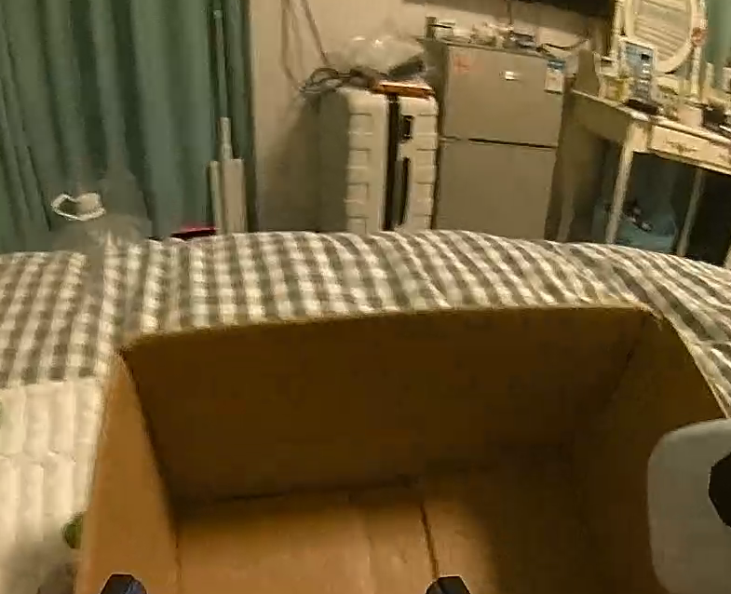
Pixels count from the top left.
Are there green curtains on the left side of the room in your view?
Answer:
Yes, green curtains hang on the left side.
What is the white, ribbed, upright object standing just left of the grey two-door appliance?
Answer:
A suitcase
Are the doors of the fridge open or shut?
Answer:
Shut
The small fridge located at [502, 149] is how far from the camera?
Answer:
1.71 meters
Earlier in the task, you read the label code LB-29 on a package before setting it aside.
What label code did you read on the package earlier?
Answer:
The label code on the package was LB-29.
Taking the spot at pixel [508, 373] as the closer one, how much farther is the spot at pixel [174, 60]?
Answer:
1.58 meters
